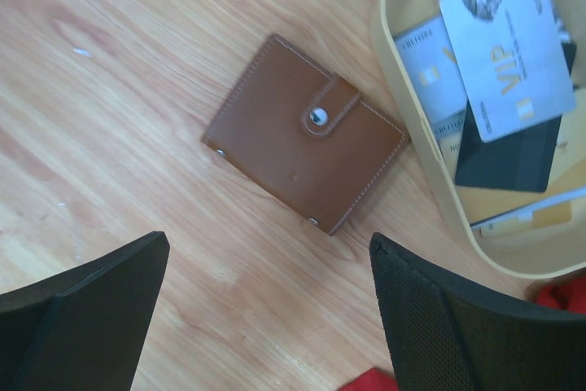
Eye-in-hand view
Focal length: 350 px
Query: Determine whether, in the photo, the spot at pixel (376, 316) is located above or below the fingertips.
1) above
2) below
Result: 2
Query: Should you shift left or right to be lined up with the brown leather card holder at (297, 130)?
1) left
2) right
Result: 2
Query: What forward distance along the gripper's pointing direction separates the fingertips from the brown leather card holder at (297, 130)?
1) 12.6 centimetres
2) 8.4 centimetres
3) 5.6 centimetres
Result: 2
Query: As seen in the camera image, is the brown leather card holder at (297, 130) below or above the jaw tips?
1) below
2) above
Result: 2
